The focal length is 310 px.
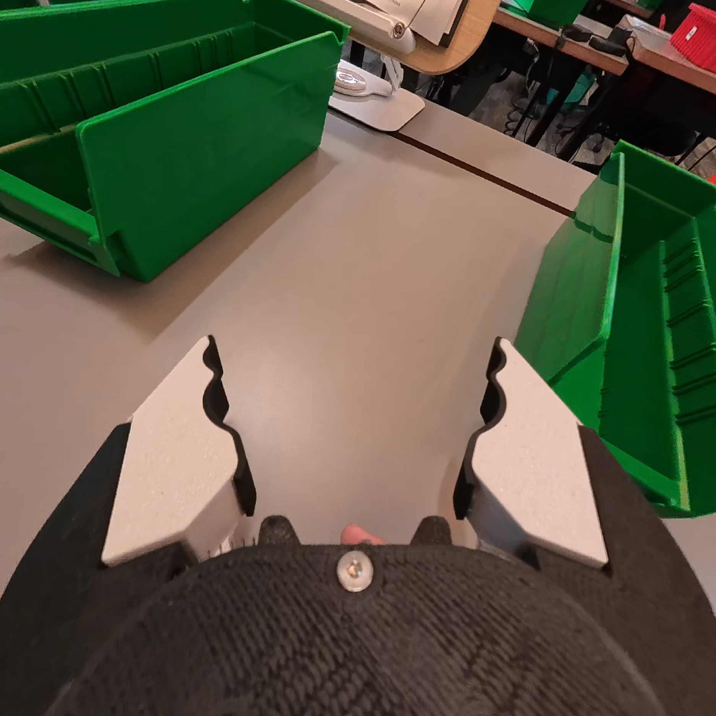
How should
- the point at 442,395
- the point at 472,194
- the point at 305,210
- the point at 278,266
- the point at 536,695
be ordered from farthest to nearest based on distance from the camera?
the point at 472,194 > the point at 305,210 > the point at 278,266 > the point at 442,395 > the point at 536,695

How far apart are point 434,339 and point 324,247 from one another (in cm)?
12.7

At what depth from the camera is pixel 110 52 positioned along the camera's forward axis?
20.0cm

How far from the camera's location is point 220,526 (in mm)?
67

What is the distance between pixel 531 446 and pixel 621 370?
0.797 ft

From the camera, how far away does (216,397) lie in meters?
0.10

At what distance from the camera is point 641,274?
30.4 cm

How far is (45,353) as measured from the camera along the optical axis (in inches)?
6.88

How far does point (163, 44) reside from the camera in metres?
0.23

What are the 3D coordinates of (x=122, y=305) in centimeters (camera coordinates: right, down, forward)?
(-15.5, -3.5, 20.1)

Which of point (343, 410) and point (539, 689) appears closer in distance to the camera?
point (539, 689)

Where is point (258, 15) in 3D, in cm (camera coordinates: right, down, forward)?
(-9.5, -32.8, 29.1)

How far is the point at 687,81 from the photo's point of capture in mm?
1053

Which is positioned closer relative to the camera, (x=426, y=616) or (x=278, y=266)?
(x=426, y=616)

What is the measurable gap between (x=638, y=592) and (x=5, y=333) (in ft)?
0.93

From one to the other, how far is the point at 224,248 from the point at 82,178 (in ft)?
0.34

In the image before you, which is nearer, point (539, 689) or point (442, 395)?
point (539, 689)

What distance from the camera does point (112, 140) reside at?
0.14 m

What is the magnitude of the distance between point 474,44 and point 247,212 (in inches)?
11.25

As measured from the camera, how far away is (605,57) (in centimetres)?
106.9

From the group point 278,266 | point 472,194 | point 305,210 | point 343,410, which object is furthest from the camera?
point 472,194

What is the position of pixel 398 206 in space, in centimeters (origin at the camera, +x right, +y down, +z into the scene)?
(4.4, -16.5, 33.2)

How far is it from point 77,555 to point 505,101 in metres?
3.78
